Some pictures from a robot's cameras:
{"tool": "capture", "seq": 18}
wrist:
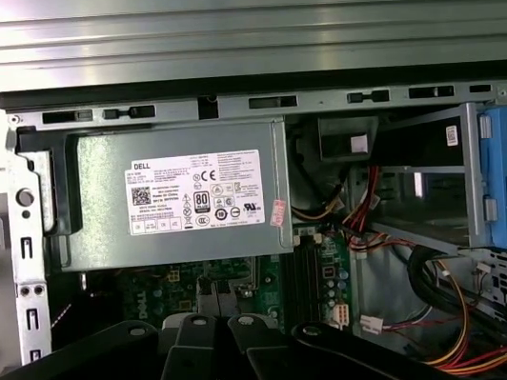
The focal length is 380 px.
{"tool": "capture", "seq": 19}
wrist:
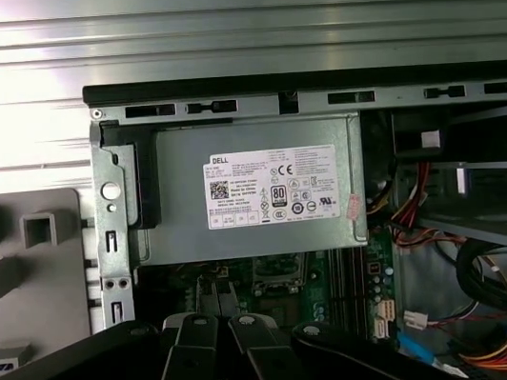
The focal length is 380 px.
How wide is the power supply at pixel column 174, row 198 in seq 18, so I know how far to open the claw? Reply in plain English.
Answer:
Something like 7.7cm.
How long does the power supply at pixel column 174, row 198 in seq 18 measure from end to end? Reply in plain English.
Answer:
It's 11.8cm long.
